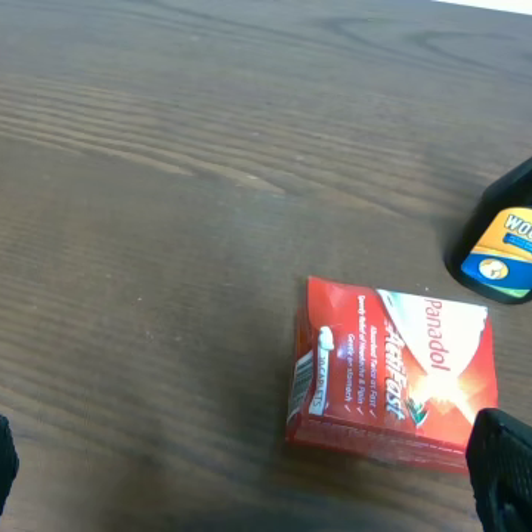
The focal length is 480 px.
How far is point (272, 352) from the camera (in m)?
0.24
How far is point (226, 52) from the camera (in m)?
0.41
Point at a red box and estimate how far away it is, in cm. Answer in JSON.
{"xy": [395, 367], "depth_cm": 19.8}
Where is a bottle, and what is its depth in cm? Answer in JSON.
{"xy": [529, 231], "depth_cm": 22.3}
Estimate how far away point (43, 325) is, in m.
0.24
